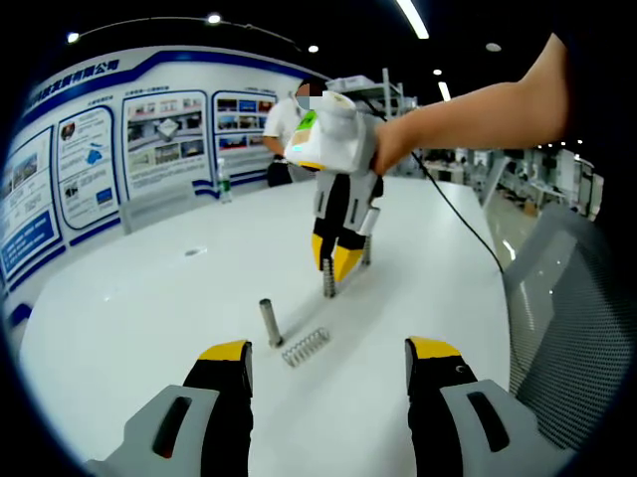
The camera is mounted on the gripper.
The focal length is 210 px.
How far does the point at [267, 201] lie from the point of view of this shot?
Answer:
0.89 m
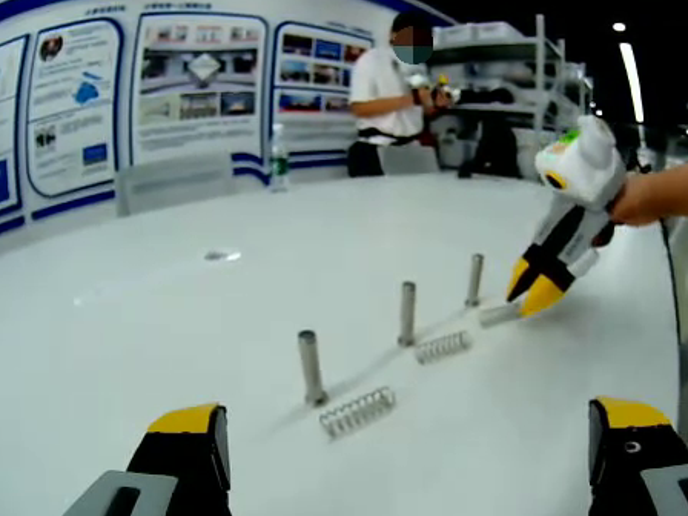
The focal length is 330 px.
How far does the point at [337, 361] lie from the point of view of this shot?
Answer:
0.26 m
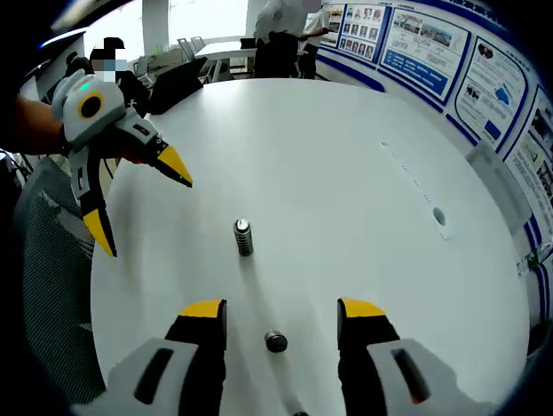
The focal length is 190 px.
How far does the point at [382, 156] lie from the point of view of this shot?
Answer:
0.34 m
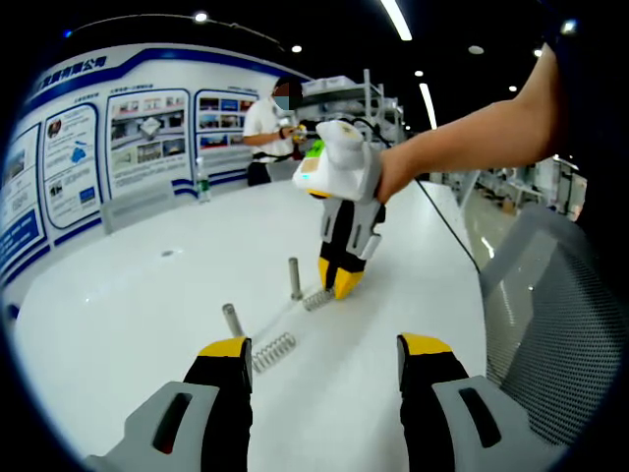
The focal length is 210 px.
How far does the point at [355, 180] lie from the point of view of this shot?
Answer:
0.19 m
